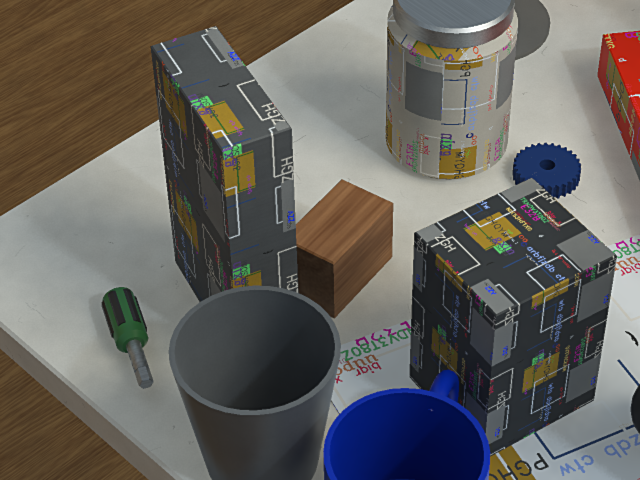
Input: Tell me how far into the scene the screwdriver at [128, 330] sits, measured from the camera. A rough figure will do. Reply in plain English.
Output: Approximately 918 mm.
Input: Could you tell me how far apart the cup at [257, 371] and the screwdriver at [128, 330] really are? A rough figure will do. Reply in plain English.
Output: Roughly 90 mm.
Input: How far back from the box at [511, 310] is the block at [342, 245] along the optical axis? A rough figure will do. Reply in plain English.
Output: 131 mm more distance.
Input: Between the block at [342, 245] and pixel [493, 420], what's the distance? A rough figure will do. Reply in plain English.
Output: Around 143 mm, point to point.
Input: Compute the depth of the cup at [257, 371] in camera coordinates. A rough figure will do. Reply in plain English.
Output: Close to 874 mm.
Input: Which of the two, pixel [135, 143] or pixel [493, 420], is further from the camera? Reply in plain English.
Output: Pixel [135, 143] is the more distant one.
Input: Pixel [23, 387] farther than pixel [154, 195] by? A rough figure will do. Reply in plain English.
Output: 1063 mm more distance.
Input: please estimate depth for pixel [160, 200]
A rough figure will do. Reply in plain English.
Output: I'd estimate 1024 mm.
